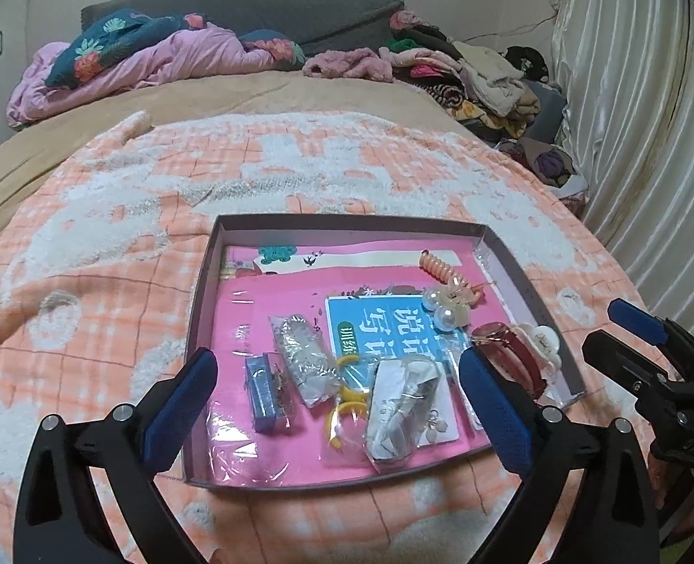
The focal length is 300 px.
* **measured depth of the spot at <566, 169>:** 1.158 meters
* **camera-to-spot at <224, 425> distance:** 0.168 meters
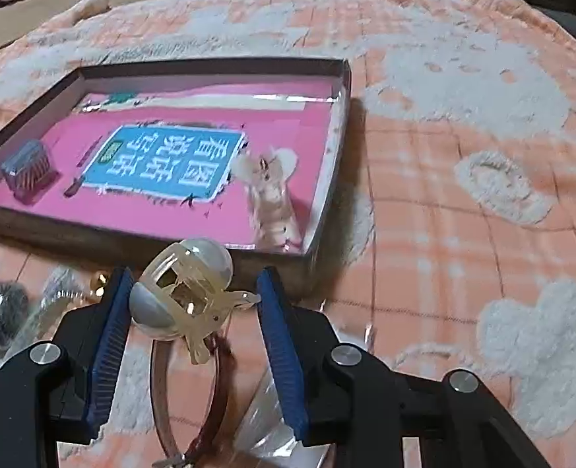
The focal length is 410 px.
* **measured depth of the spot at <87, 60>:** 0.475 meters
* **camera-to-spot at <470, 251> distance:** 0.226 meters
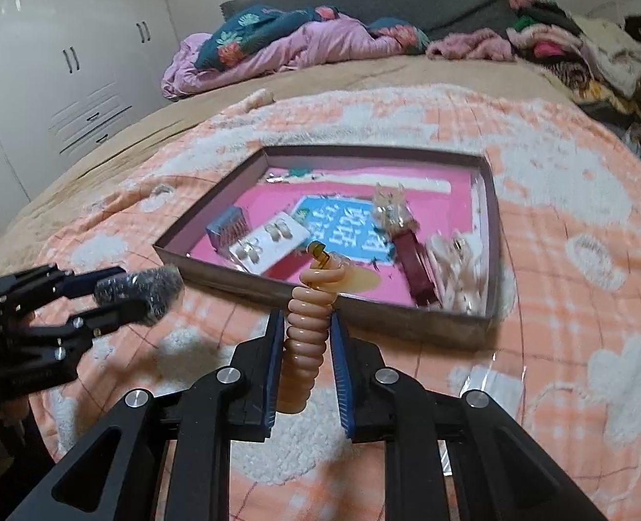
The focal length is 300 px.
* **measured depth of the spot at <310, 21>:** 1.270 meters
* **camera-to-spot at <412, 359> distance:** 0.190 meters
